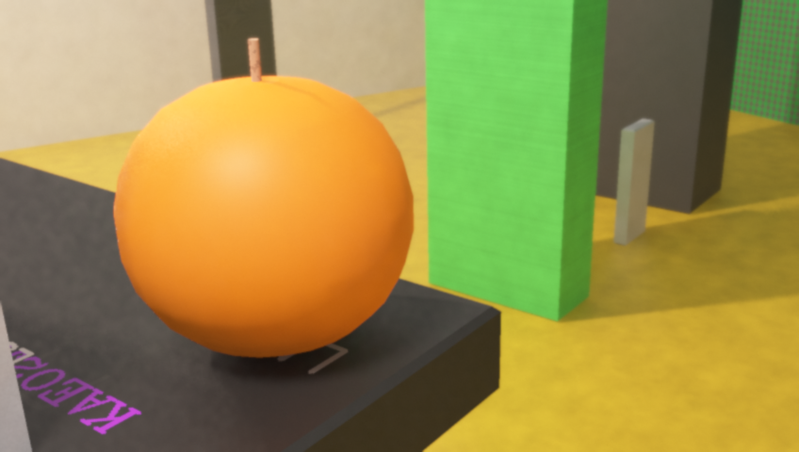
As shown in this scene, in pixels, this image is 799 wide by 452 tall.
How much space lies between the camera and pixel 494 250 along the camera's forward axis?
1.795 metres

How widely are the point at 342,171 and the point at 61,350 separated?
98mm

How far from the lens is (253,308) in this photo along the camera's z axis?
0.650ft

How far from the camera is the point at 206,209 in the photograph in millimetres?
192

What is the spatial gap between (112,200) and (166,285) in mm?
165

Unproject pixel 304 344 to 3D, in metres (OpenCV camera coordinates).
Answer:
(-0.023, 0.029, 0.212)

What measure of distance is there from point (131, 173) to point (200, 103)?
0.076 feet

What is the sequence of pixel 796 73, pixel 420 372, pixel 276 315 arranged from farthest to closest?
pixel 796 73 > pixel 420 372 > pixel 276 315

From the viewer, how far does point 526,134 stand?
1.664 m

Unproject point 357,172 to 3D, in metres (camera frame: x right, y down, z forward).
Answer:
(-0.010, -0.012, 0.202)

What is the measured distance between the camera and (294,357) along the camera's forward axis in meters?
0.230

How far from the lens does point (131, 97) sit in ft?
10.501

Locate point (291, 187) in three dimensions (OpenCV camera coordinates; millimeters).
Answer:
(-24, -8, 193)

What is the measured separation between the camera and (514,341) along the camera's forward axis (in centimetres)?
168.7

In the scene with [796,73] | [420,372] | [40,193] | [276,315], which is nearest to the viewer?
[276,315]

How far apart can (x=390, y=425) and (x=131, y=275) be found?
0.074 m

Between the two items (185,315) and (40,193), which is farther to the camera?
(40,193)

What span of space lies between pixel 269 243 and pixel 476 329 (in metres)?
0.078

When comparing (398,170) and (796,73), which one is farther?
(796,73)

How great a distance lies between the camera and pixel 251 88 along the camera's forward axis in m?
0.210

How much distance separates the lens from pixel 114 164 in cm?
285.0

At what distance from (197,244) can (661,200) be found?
2.268 m
